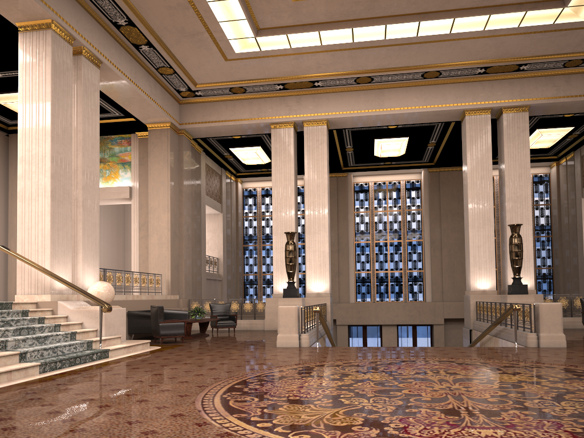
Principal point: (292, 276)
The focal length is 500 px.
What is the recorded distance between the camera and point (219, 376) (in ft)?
20.7

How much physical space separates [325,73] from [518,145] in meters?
5.90

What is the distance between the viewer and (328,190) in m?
15.4

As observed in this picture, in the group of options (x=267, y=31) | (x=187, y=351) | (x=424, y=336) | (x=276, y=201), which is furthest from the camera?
(x=424, y=336)

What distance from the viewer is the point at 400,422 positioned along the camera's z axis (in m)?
3.89

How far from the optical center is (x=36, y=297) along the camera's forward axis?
946cm

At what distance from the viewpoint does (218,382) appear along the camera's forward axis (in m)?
5.85

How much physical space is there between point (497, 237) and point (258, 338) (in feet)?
45.0

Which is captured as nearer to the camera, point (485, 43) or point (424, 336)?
point (485, 43)

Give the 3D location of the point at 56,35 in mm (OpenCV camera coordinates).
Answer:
(-4597, -4710, 9818)

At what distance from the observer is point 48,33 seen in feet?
31.7

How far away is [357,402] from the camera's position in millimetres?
4670

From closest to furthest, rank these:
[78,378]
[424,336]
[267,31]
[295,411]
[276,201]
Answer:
[295,411] < [78,378] < [267,31] < [276,201] < [424,336]

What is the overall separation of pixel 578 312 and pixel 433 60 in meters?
11.4

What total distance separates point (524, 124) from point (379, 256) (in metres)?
8.95

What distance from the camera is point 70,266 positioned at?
10.1 m

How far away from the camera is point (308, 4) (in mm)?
11094

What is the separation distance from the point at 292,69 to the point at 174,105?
3.93 meters

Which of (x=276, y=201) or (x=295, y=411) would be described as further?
(x=276, y=201)

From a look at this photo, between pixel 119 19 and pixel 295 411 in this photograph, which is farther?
pixel 119 19

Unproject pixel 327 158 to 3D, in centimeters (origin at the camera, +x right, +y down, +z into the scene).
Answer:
(109, -363, 1541)

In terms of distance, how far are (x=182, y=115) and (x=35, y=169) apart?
23.3 feet

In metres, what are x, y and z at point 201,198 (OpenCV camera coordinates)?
(-3.26, -2.81, 17.99)
